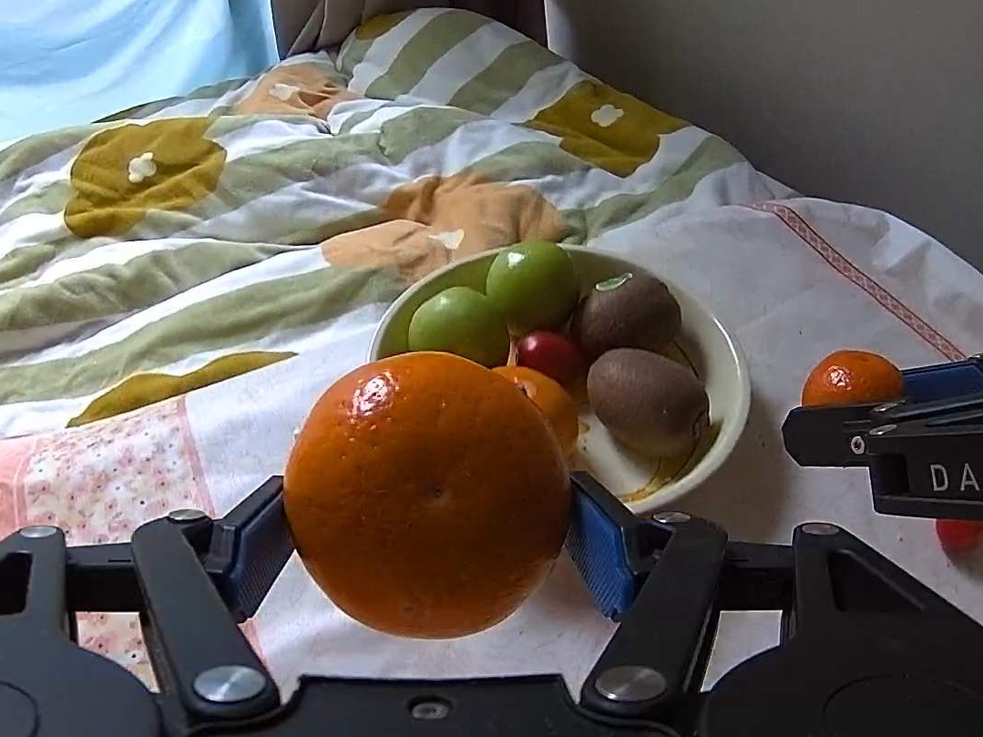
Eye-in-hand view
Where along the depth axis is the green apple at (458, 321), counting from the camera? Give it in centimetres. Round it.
Roughly 35cm.
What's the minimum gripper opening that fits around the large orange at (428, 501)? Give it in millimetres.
I'd put it at 55mm.
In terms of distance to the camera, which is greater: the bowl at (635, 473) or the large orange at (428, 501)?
The bowl is farther.
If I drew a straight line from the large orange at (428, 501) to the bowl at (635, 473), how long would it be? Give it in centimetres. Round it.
Approximately 23cm.
